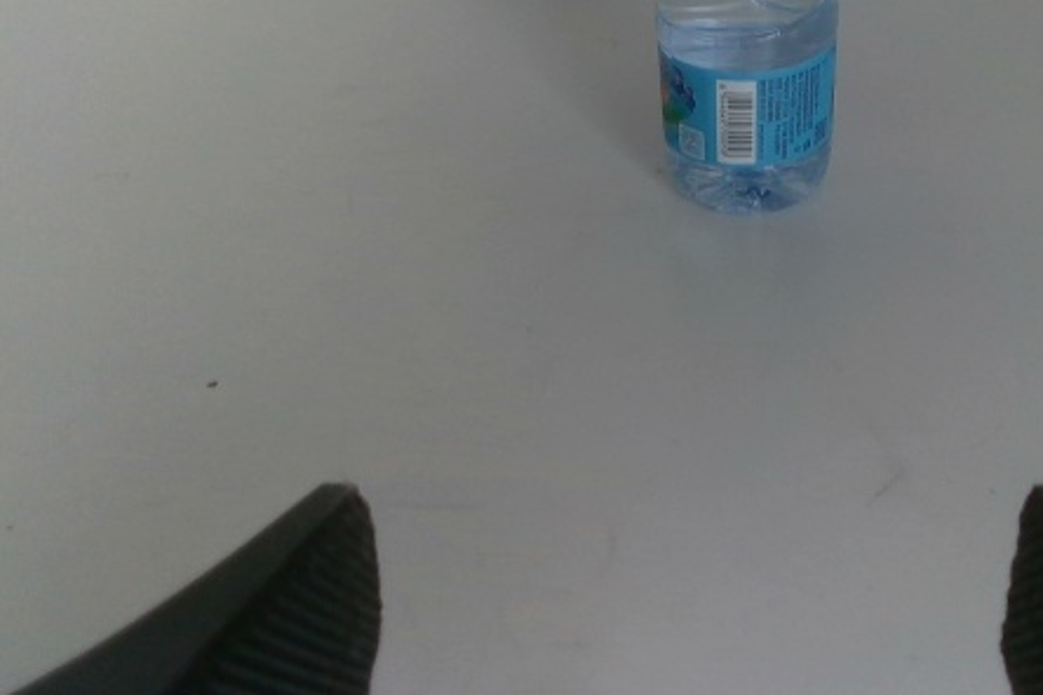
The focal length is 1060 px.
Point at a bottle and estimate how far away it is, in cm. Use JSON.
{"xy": [750, 62], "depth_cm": 37.2}
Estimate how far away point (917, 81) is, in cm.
49.8
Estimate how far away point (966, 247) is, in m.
0.388
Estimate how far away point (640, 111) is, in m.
0.488
